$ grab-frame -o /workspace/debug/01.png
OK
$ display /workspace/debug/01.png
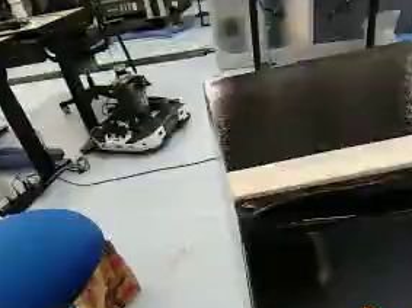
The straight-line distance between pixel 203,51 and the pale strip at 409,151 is 4.1 m.
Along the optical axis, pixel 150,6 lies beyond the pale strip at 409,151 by 4.9 m.
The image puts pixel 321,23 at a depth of 3.1 m.
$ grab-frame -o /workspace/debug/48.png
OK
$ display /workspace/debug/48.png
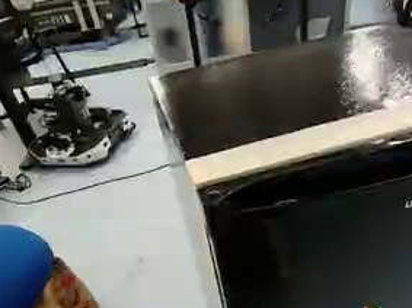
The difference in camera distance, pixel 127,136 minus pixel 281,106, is 2.1 m.
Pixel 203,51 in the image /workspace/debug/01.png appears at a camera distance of 4.3 m.
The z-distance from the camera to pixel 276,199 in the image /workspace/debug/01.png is 0.3 m.
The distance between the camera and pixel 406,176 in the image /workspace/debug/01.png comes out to 0.3 m.
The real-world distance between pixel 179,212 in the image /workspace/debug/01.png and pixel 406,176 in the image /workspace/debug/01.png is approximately 1.4 m.
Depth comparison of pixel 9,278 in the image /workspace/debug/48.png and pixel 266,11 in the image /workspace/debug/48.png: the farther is pixel 266,11 in the image /workspace/debug/48.png.
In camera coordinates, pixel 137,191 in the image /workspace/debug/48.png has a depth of 1.9 m.
